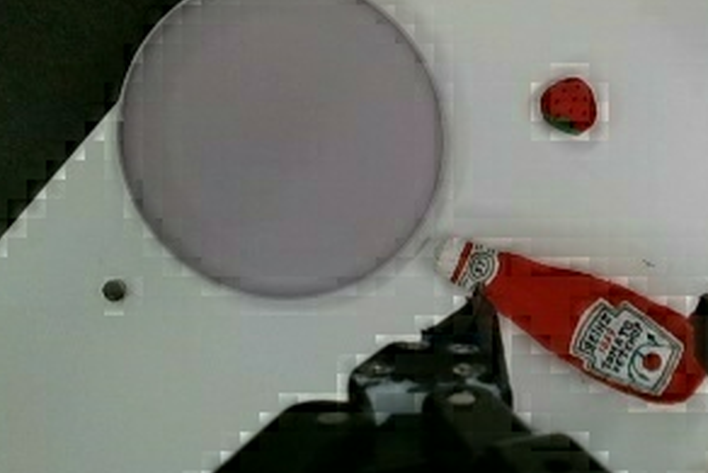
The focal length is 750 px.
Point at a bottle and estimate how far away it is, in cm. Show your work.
Position in the image: (578, 321)
Endpoints: (553, 351), (589, 274)
Apparent size = √((589 - 553)² + (351 - 274)²) = 85 px
Physical size ≈ 6.3 cm
Depth = focal length · physical size / apparent size = 750 · 6.3 / 85 = 55.6 cm
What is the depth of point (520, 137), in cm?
58.5
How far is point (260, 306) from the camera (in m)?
0.579
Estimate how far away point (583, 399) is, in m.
0.588
